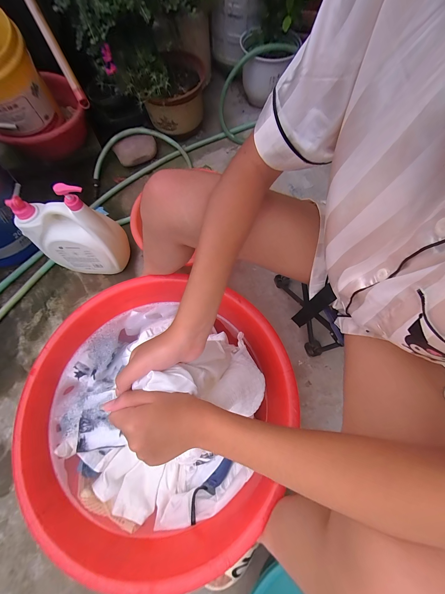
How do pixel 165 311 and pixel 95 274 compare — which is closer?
pixel 165 311

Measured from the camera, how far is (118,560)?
0.393m

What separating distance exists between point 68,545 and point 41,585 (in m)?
0.290

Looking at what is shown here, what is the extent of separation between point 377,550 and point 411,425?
122 mm

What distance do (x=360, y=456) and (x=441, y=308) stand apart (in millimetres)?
139

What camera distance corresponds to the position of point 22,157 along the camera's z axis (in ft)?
3.077

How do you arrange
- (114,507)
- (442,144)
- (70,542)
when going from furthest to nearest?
1. (114,507)
2. (70,542)
3. (442,144)

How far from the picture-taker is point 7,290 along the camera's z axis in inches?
30.23

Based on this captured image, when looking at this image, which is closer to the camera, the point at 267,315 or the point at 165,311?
the point at 165,311

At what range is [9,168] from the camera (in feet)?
3.247

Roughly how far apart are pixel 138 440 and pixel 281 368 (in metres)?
0.324

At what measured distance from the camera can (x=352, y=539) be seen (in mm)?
189

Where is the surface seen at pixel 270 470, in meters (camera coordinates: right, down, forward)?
(0.044, 0.157, 0.201)

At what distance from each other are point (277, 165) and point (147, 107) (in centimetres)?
85.3

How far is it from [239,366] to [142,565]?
0.381 metres

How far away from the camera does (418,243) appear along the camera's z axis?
21.4cm

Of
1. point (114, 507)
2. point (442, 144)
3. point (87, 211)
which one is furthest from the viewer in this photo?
point (87, 211)

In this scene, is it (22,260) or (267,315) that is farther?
(22,260)

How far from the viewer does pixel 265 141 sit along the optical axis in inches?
9.46

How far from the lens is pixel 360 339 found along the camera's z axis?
0.366 metres

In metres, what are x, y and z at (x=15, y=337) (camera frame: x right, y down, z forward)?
(-0.668, 0.132, 0.716)

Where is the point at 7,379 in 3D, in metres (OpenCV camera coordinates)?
(-0.646, 0.246, 0.666)

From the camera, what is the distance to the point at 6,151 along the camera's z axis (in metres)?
0.910
